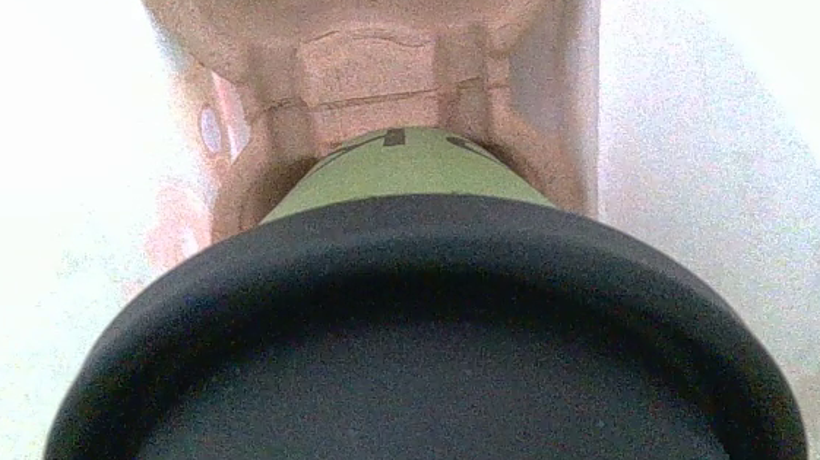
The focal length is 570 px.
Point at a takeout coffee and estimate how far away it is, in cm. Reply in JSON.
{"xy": [412, 355], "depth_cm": 6.1}
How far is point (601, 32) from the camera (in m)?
0.182
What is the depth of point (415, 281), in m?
0.066
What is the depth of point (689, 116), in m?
0.192
